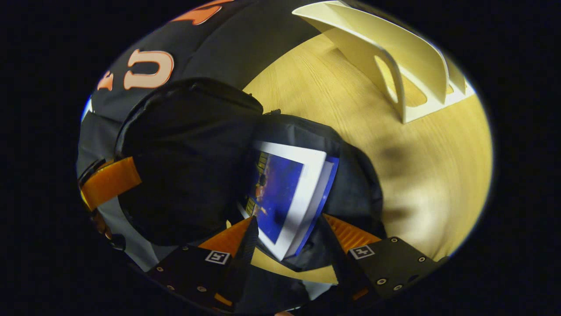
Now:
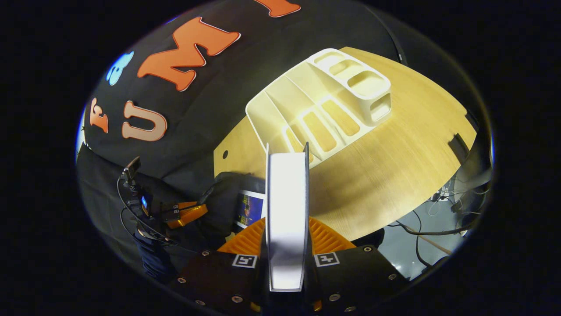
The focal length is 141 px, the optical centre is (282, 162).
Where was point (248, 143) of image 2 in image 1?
[283, 77]
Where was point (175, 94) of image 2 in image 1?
[189, 29]
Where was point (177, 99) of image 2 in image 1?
[190, 33]
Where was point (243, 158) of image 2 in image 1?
[275, 96]
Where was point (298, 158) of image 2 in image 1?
moved
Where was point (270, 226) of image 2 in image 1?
moved
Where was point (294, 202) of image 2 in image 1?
moved
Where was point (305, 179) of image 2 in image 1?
moved
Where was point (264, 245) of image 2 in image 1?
on the gripper
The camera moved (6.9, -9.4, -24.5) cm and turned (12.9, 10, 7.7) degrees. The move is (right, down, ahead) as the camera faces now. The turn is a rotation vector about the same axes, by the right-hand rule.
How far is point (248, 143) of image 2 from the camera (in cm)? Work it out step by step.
Match in image 1: (283, 77)
Lens distortion: too large to triangulate
Estimated depth ~ 63.3 cm
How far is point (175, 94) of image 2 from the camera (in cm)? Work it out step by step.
Match in image 1: (189, 29)
Lens distortion: too large to triangulate
Estimated depth ~ 41.6 cm
